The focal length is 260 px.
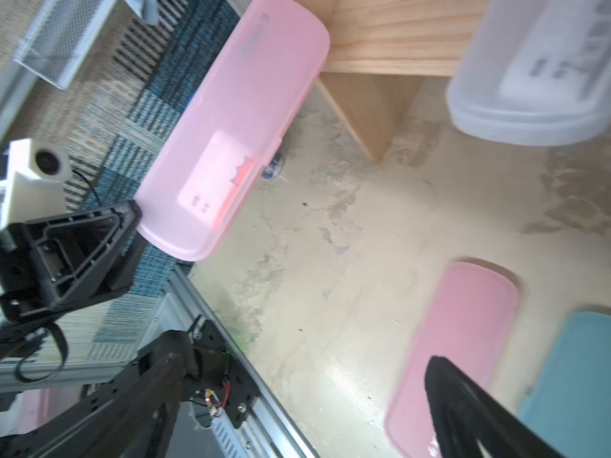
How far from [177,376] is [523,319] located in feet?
1.107

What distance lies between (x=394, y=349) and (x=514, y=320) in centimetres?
13.6

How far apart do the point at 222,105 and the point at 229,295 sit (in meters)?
0.423

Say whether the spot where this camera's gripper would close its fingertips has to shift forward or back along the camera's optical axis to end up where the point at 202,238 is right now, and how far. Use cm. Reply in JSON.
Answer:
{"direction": "forward", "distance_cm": 11.0}

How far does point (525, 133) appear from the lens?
0.132m

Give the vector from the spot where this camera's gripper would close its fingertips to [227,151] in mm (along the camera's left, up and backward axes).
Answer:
(63, 108, -111)

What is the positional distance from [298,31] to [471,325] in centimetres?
33.8

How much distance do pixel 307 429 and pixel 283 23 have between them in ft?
1.507

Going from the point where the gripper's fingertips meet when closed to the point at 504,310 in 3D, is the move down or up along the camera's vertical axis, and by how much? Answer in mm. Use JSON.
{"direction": "down", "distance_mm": 34}

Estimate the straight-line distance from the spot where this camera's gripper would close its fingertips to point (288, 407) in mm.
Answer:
368

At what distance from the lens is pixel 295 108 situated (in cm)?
21.3

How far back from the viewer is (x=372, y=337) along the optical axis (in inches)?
14.14

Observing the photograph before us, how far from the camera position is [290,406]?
0.398 m

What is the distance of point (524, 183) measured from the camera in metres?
0.314

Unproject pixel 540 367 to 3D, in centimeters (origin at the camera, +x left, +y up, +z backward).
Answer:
(-23.5, -12.8, -25.9)

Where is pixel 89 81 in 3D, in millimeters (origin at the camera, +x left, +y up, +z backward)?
(394, 251, -464)

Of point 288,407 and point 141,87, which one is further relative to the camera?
point 141,87

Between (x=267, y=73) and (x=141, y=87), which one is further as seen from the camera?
(x=141, y=87)

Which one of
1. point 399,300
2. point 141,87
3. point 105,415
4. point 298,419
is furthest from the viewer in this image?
point 141,87

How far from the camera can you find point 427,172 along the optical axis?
38.6 cm

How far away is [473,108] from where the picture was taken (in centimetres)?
14.4

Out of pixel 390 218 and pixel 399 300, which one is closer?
pixel 399 300

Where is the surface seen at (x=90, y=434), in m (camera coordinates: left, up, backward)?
(0.051, -0.045, -0.061)

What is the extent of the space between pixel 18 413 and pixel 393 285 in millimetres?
881

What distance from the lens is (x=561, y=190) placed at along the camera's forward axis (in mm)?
292

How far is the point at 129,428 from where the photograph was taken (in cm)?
6.8

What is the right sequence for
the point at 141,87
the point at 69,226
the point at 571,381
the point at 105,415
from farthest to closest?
the point at 141,87 → the point at 571,381 → the point at 69,226 → the point at 105,415
